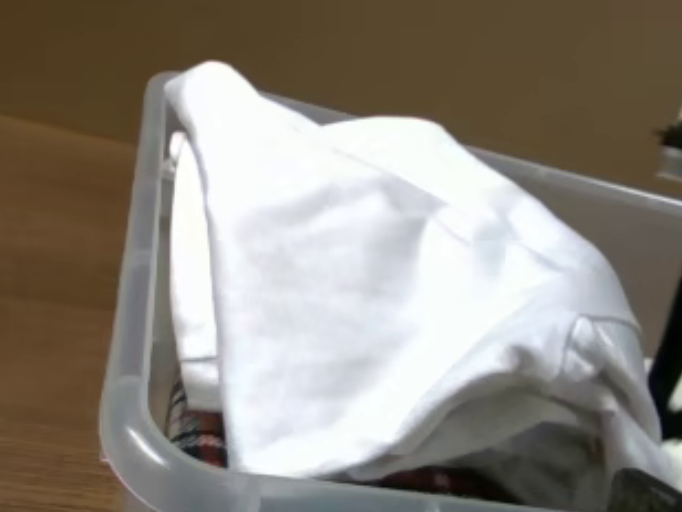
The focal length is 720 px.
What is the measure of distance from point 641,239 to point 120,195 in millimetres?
350

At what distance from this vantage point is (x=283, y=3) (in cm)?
55.3

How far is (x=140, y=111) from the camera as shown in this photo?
0.58 metres

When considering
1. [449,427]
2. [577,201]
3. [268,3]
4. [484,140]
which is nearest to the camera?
[449,427]

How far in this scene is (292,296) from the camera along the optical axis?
0.23m

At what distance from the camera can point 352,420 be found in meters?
0.20

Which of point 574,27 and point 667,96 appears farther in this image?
point 667,96

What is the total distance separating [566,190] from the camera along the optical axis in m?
0.44

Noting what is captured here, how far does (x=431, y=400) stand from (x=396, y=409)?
12mm

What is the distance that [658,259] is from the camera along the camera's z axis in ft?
1.54

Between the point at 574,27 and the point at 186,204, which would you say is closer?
the point at 186,204

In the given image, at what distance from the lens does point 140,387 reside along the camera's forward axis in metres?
0.16

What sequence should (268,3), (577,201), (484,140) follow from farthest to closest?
(484,140) → (268,3) → (577,201)

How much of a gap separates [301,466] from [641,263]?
35.1cm

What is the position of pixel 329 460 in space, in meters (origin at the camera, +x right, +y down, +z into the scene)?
(-0.003, 0.052, 0.183)

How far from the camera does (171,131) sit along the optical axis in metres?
0.30

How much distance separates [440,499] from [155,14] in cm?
47.3

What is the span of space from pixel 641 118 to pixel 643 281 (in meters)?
0.25

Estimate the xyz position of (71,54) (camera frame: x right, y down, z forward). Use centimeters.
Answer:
(-21.2, -15.9, 54.2)

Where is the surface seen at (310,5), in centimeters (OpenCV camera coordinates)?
(-2.5, -19.5, 55.8)

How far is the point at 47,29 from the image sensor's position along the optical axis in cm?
52.9

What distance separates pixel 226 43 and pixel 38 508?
39.7 cm

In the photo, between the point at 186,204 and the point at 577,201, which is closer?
the point at 186,204
